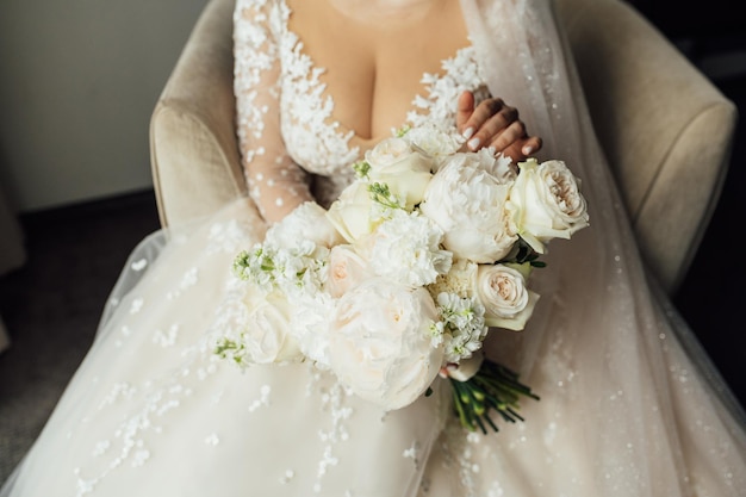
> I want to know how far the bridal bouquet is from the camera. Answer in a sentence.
The distance between the camera and the bridal bouquet comes out to 85.3 cm.
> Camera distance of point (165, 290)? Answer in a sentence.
From where the picture was taken, point (165, 290) is about 123.4 cm away.
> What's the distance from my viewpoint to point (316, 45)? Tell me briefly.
The range from the camera to point (316, 45) is 123.9 cm.
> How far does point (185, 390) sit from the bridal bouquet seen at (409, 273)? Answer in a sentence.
Point (185, 390) lies at a distance from the bridal bouquet seen at (409, 273) of about 35.2 cm.
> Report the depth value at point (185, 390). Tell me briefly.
The distance between the lens and point (185, 390) is 109.1 cm.
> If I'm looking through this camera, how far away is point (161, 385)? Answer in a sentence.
From where the picture was taken, point (161, 385) is about 110.5 cm away.
